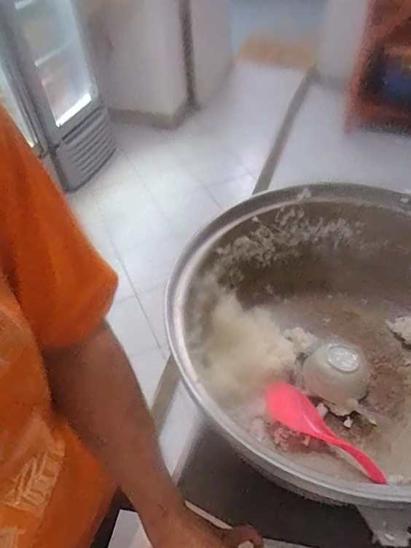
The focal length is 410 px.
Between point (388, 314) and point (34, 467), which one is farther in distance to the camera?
point (388, 314)

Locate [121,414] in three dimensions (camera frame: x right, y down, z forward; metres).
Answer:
(-0.086, 0.143, 0.419)

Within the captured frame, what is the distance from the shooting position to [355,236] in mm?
749

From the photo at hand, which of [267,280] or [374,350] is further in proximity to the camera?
[267,280]

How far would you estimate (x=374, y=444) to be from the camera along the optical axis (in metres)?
0.576

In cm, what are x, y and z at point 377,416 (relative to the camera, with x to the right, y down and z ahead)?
(24.6, 20.3, 58.6)

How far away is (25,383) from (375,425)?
476mm

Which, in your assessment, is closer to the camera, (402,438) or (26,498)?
(26,498)

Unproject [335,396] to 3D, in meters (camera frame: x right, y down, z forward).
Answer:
(0.189, 0.177, 0.596)

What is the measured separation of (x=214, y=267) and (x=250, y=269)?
0.107 meters

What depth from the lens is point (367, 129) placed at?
2.648 metres

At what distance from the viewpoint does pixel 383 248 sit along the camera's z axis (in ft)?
2.383

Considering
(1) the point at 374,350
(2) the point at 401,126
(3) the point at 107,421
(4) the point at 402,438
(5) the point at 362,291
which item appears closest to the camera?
(3) the point at 107,421

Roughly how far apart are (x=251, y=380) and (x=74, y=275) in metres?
0.360

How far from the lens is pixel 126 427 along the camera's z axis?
1.366ft

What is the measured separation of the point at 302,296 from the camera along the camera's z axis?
773mm

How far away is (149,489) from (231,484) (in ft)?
0.590

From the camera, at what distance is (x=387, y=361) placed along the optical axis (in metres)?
0.660

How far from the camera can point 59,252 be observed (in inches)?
13.71

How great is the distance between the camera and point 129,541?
20.56 inches

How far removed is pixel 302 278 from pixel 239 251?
0.528 feet

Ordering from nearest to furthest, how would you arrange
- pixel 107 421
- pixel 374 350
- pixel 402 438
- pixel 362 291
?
1. pixel 107 421
2. pixel 402 438
3. pixel 374 350
4. pixel 362 291

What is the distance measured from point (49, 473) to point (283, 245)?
52.3cm
